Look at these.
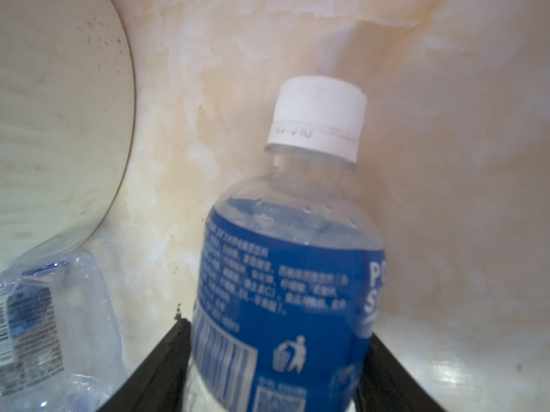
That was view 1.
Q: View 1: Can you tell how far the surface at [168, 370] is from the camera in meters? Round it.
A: 0.07m
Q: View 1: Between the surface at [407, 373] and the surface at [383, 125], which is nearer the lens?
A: the surface at [407, 373]
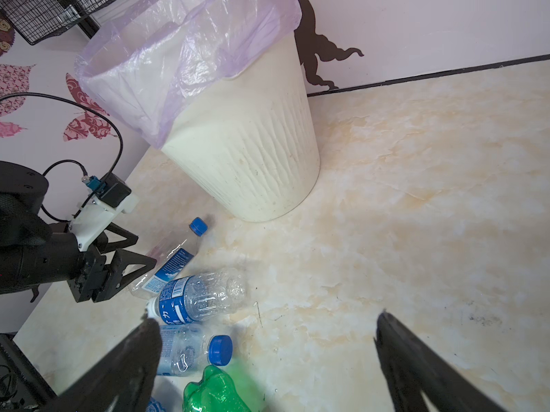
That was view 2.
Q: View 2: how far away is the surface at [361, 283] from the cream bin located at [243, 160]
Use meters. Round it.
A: 0.22m
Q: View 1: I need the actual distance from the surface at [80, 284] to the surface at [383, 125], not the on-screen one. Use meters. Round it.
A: 0.18m
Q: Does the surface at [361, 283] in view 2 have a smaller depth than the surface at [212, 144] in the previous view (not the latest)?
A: no
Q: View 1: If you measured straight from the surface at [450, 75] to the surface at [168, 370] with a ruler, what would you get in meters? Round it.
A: 0.15m
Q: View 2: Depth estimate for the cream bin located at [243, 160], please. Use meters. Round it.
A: 0.30m
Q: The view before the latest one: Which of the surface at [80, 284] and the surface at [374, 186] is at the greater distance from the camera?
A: the surface at [80, 284]
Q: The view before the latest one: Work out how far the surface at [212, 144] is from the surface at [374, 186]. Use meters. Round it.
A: 0.09m
